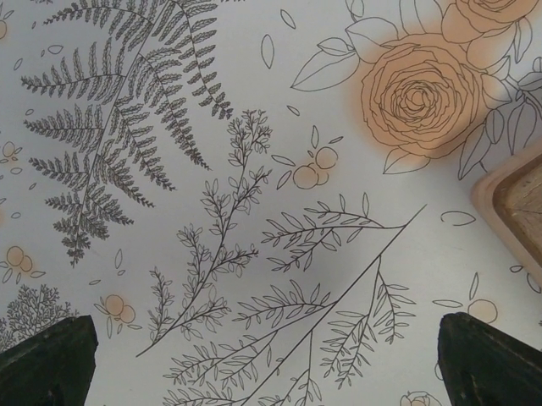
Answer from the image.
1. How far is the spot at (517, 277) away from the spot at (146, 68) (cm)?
16.0 centimetres
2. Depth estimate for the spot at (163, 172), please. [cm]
15.3 centimetres
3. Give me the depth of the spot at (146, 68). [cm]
15.1 centimetres
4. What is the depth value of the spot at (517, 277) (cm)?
12.6 centimetres
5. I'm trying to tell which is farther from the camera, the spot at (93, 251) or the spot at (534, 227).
The spot at (93, 251)
